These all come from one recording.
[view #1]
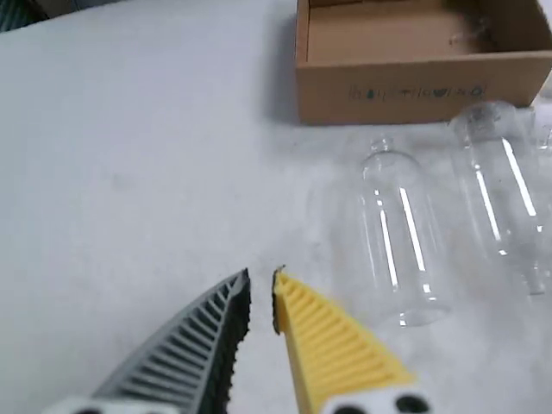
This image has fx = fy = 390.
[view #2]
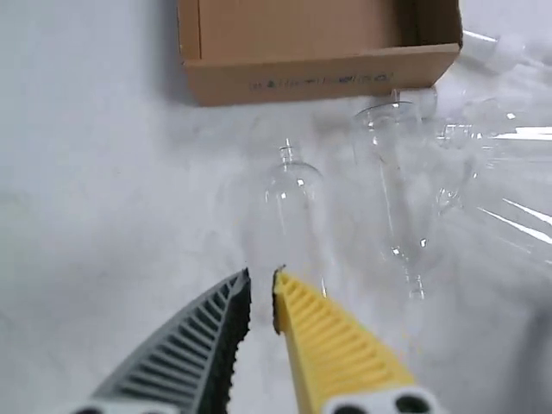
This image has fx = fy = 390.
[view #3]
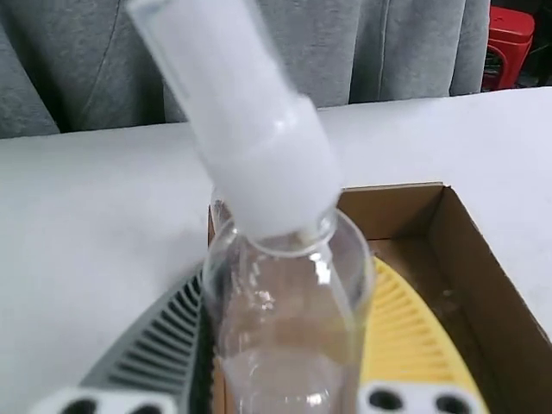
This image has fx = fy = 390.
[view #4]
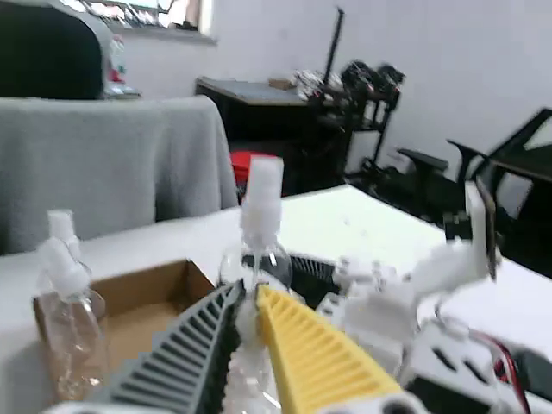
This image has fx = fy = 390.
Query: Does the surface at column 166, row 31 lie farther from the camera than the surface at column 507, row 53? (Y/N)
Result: Y
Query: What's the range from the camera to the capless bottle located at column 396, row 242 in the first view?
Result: It's 0.242 meters away.
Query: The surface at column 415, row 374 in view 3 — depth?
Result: Somewhere near 0.082 meters.
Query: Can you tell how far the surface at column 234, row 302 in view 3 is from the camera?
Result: It's about 0.097 meters away.
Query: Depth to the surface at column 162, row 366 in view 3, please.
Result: I'd estimate 0.087 meters.
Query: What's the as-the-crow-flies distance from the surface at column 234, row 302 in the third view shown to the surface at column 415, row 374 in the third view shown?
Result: They're about 0.044 meters apart.
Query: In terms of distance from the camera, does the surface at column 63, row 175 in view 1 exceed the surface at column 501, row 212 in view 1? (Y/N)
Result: Y
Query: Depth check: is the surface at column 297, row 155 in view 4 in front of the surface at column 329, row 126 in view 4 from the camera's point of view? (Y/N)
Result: N
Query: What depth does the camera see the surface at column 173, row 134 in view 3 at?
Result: 0.430 meters, roughly.
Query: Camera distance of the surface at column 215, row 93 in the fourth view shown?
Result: 2.341 meters.
